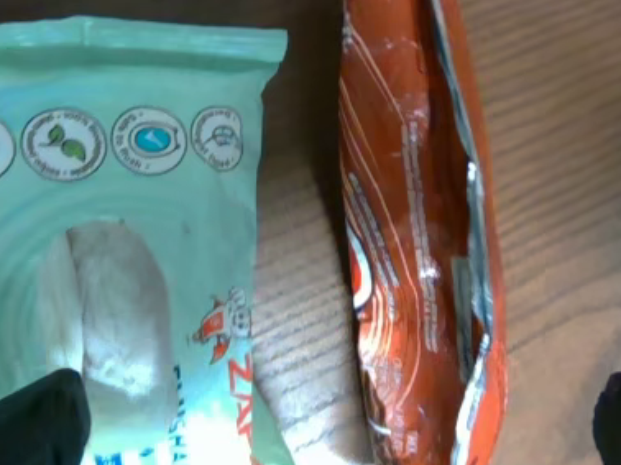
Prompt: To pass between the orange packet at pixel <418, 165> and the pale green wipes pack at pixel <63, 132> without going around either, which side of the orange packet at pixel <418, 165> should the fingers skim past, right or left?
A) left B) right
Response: A)

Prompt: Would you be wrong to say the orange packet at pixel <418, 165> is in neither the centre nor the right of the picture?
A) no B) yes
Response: B)

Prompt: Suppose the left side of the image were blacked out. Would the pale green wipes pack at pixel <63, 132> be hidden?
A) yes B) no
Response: A)

